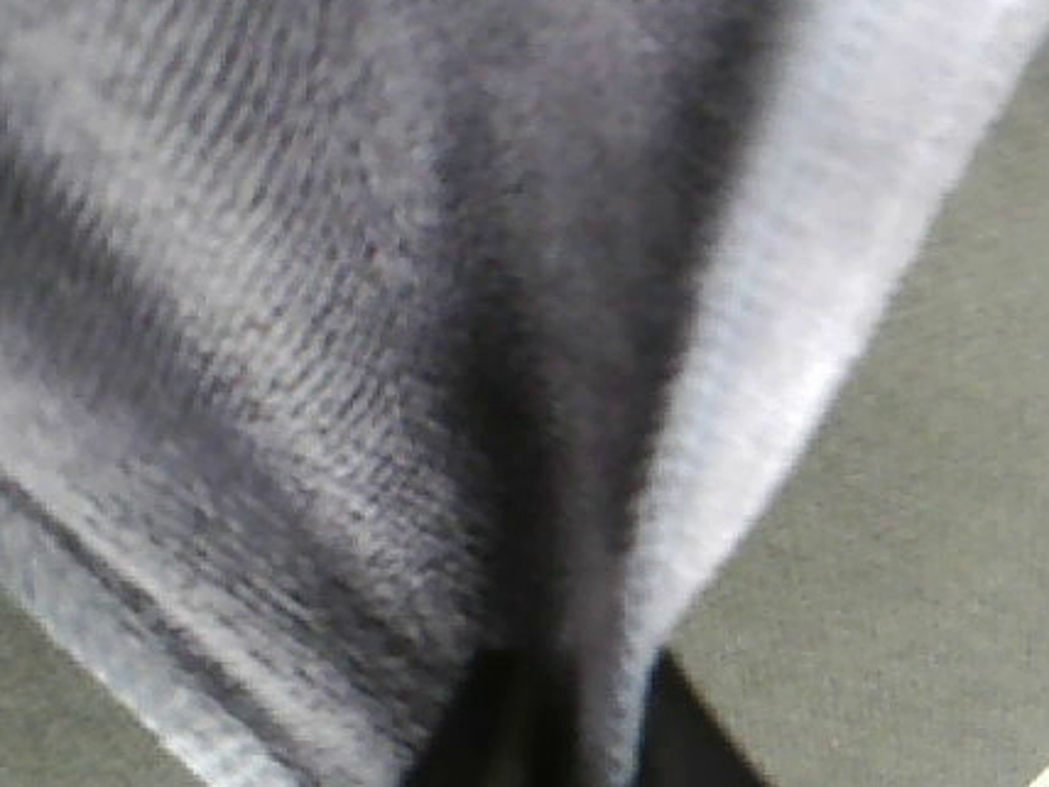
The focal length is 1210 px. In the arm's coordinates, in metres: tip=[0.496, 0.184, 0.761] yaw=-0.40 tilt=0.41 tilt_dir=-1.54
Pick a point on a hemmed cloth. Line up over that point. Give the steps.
Hemmed cloth: at (395, 253)
Going straight down, the gripper lands at: (560, 737)
Gap right in the image ≈ -0.011 m
Gap up in the image ≈ 0.042 m
Image right, in the arm's axes = (cos(yaw), sin(yaw)) = (cos(-0.40), sin(-0.40)) = (0.921, -0.389)
Image up, in the arm's axes = (-sin(yaw), cos(yaw)) = (0.389, 0.921)
Move = gap right × image right + gap up × image up = -0.011 × (0.921, -0.389) + 0.042 × (0.389, 0.921) = (0.006, 0.043) m
New position = tip + move = (0.496, 0.184) + (0.006, 0.043) = (0.502, 0.227) m
Distance to move = √(0.006² + 0.043²) = 0.043 m
Already lined up (within 0.02 m)? 0.043 ≥ 0.02, so no
